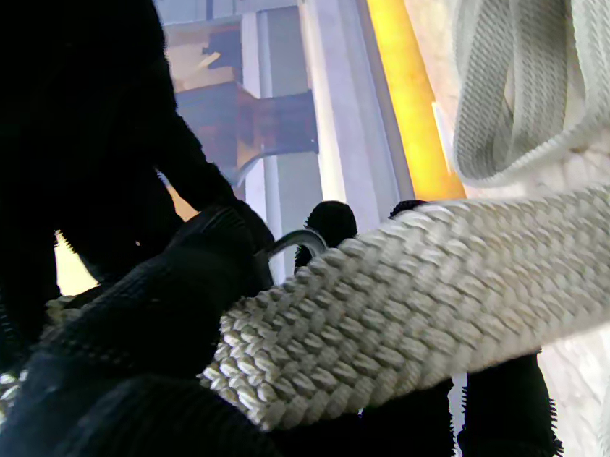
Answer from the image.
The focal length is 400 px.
* **the braided cream belt seen at column 437, row 285 z distance from camera:** 8.9 centimeters.
* **the surface at column 183, row 198 compared to the surface at column 465, row 291, nearer:** The surface at column 465, row 291.
* **the surface at column 363, row 117 distance from viewpoint:** 57.4 centimeters.
* **the surface at column 509, row 43 camera depth:** 28.3 centimeters.
* **viewer distance to the surface at column 472, row 288:** 9.0 centimeters.
* **nearer to lens (the surface at column 169, row 100 / the surface at column 278, row 182):** The surface at column 169, row 100.
